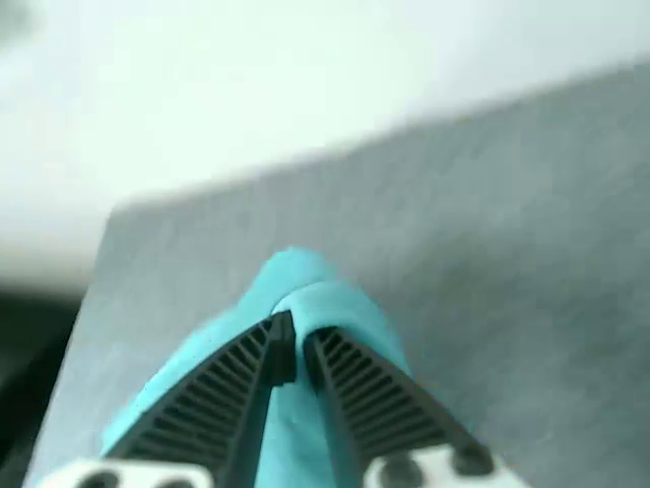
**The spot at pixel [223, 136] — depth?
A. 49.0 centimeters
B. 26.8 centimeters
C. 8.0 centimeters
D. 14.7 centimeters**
A

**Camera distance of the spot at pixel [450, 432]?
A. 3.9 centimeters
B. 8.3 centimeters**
B

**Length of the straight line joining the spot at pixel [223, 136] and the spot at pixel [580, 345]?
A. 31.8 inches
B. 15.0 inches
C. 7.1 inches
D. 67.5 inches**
B

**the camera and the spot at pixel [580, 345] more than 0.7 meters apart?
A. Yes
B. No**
B

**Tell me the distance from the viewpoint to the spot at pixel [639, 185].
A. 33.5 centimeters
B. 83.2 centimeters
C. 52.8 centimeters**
A

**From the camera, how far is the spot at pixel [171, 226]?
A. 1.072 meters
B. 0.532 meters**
B

